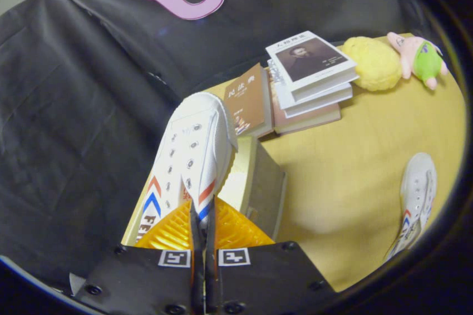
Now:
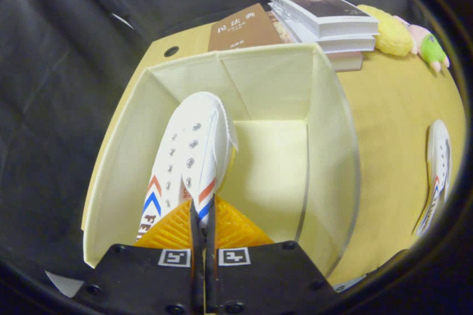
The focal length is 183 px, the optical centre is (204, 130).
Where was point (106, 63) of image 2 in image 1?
[148, 118]
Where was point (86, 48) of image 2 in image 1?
[129, 105]
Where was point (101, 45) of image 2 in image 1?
[142, 102]
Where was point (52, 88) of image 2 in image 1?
[104, 138]
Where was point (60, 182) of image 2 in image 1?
[109, 212]
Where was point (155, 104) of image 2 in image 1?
hidden
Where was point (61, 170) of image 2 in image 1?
[110, 202]
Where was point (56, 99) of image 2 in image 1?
[107, 147]
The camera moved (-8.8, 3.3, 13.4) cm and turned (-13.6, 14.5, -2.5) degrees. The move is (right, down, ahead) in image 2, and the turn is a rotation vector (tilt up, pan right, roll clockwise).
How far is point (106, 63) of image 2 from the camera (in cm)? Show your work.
Match in image 1: (148, 118)
Lens distortion: too large to triangulate
Estimated depth ≈ 67.8 cm
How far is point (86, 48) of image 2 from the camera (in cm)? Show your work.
Match in image 1: (129, 105)
Lens distortion: too large to triangulate
Estimated depth ≈ 57.9 cm
